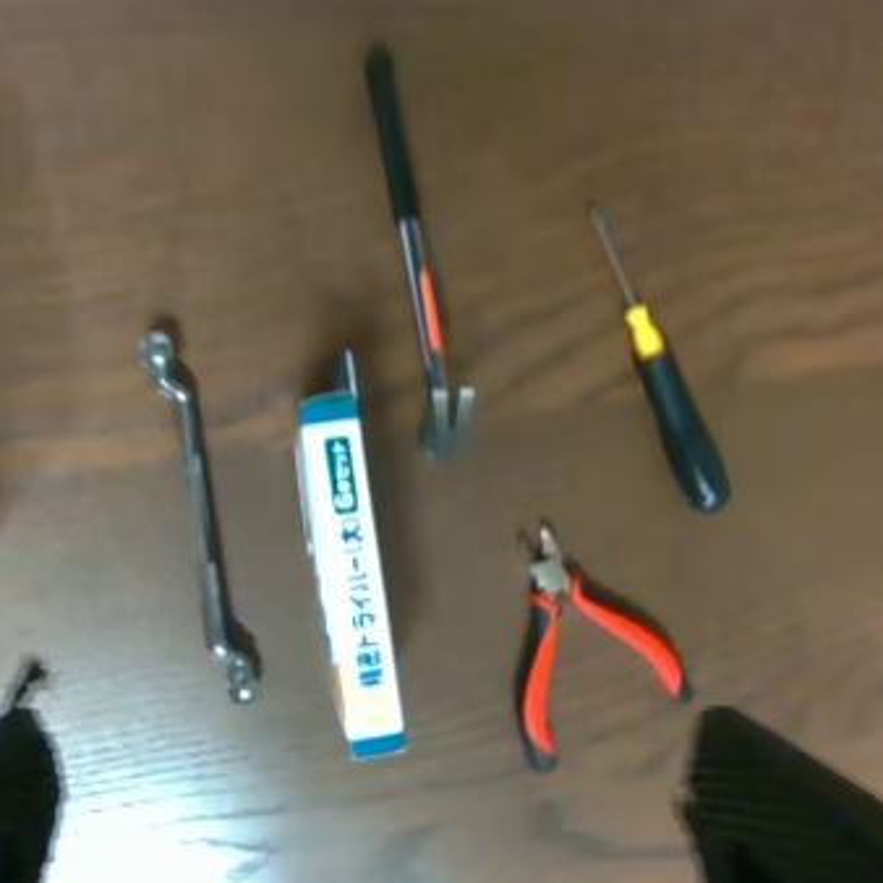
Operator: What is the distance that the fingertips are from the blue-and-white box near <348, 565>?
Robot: 21.2 cm.
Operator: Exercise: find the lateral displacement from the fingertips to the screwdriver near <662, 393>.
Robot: Right by 13.3 cm.
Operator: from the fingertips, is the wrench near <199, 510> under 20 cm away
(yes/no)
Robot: No.
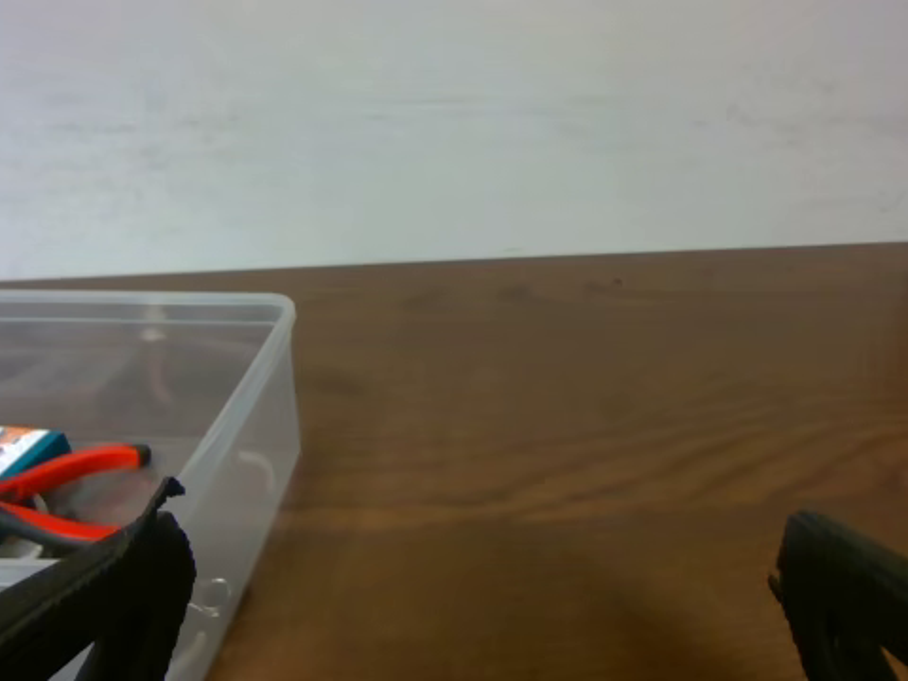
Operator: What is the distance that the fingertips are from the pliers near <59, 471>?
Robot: 33.3 cm.
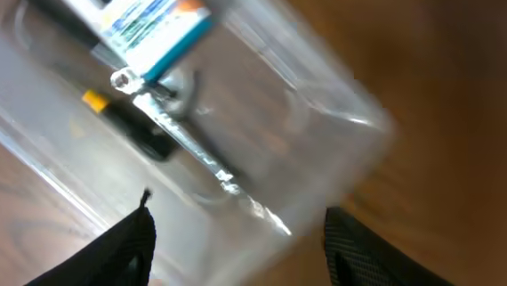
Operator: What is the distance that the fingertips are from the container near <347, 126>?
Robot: 22.6 cm.
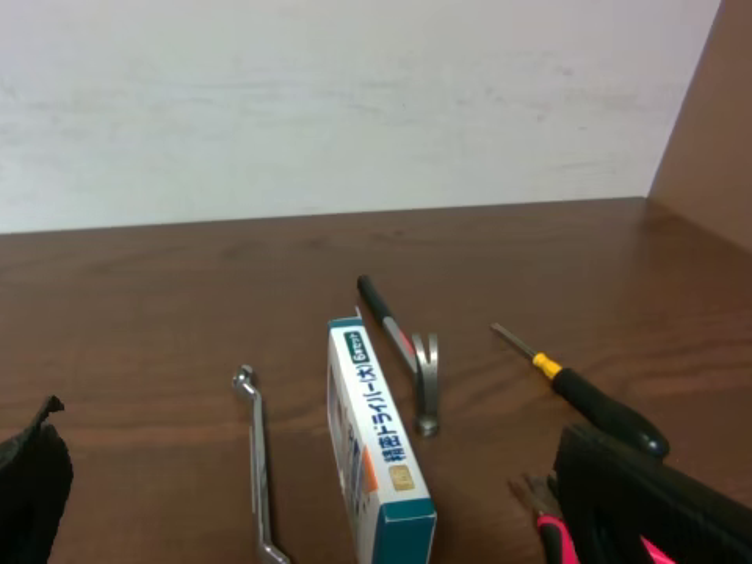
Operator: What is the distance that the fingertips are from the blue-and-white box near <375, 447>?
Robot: 13.1 cm.
